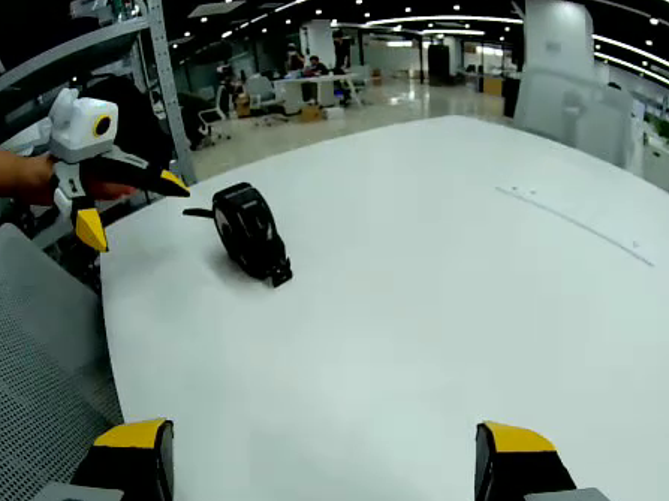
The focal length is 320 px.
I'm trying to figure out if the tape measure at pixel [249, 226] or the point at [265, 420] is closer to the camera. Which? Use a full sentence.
In the comparison between the tape measure at pixel [249, 226] and the point at [265, 420], the closer to the camera is the point at [265, 420].
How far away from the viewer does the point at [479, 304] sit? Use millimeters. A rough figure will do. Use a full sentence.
Along the camera's viewing axis, the point at [479, 304] is 265 millimeters out.
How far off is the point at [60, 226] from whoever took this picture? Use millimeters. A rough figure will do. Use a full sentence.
From where the picture was taken, the point at [60, 226] is about 856 millimeters away.
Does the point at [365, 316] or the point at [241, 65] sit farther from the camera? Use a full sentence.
Of the point at [365, 316] and the point at [241, 65], the more remote from the camera is the point at [241, 65].
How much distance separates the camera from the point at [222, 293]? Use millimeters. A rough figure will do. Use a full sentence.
The point at [222, 293] lies at roughly 318 millimeters from the camera.
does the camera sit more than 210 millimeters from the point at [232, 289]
yes
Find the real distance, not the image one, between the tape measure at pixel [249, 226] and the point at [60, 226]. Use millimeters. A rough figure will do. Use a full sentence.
The actual distance between the tape measure at pixel [249, 226] and the point at [60, 226] is close to 1085 millimeters.
